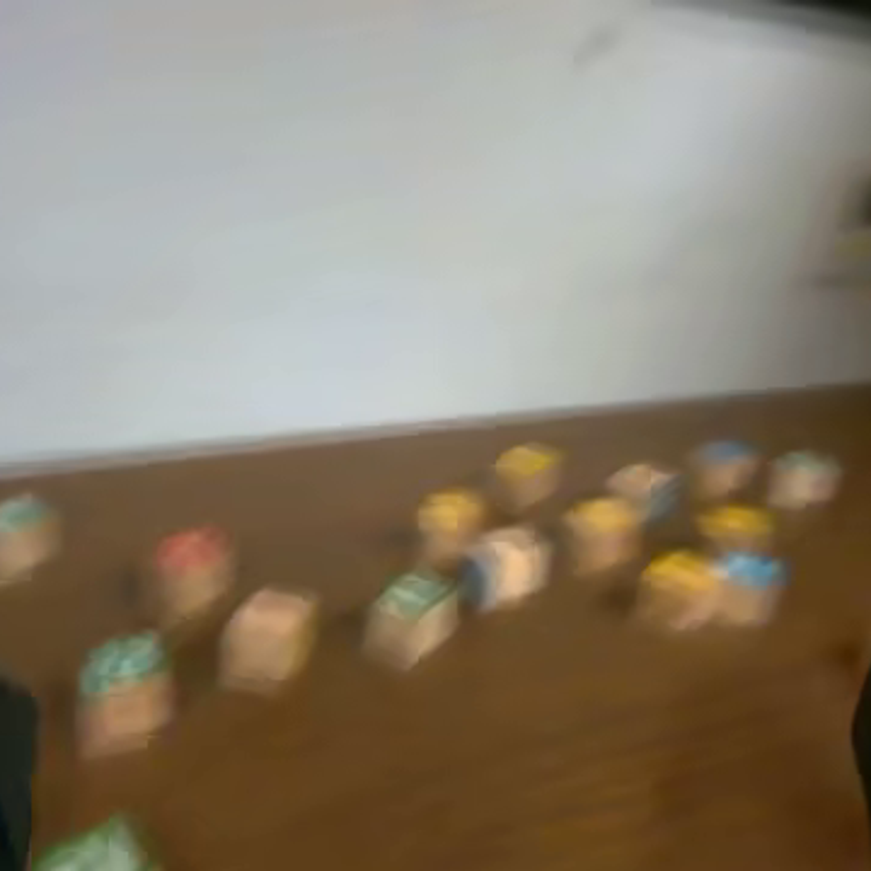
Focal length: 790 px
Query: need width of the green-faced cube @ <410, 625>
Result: About 5.7cm
